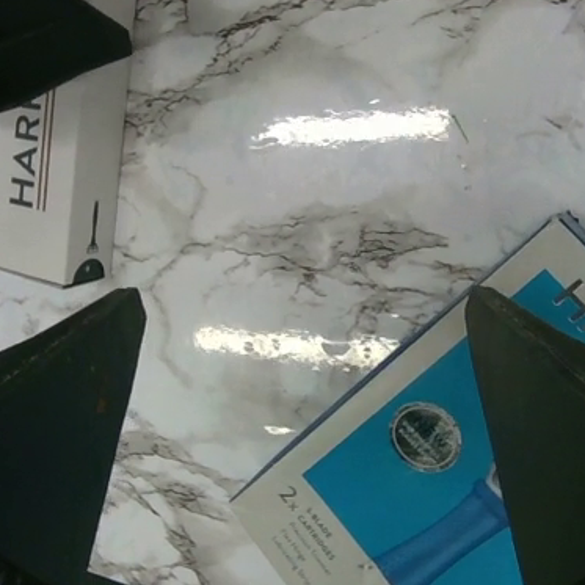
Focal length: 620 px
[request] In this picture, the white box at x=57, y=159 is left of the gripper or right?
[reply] Left
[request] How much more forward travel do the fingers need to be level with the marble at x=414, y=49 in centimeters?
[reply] Approx. 14.3 centimetres
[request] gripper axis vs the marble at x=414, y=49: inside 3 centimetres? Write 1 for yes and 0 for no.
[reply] 0
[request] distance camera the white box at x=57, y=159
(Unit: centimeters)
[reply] Approx. 30.1 centimetres
